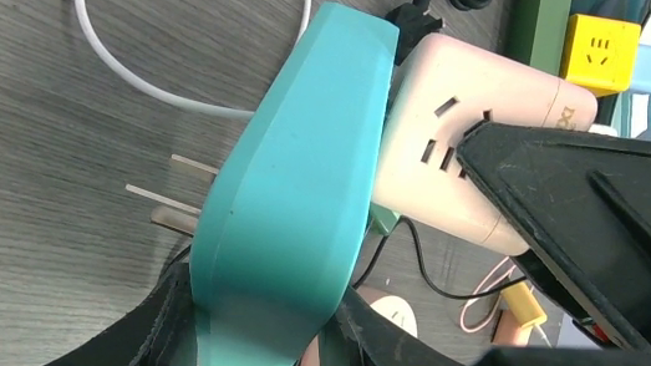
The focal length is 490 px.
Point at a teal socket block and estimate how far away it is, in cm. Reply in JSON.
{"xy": [281, 227], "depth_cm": 9.3}
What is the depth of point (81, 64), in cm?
19.9
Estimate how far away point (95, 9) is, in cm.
19.9
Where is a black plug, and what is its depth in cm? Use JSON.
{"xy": [413, 23], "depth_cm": 31.3}
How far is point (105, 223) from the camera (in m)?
0.22
